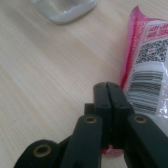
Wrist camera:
**Question:** Is the camera closer to the table at x=13, y=76 than to the point at x=69, y=33? Write 1 for yes and 0 for no.
**Answer:** 1

**Question:** How far does the table at x=13, y=76 sit from the point at x=17, y=107 (cm)?
**Answer:** roughly 3.3 cm

**Question:** The point at x=69, y=33 from the point at x=12, y=160, distance (cm)?
**Answer:** I'd say 13.5 cm.

**Question:** Compute the norm of the vector from the point at x=129, y=127 to the point at x=21, y=34. [cm]
**Answer:** Roughly 16.2 cm.

**Question:** Is the point at x=21, y=34 less than 8 cm from the camera? Write 1 for yes and 0 for no.
**Answer:** 0

**Question:** how far away is the point at x=20, y=146 from the camera in this shot
[cm]
**Answer:** 12.1 cm from the camera.

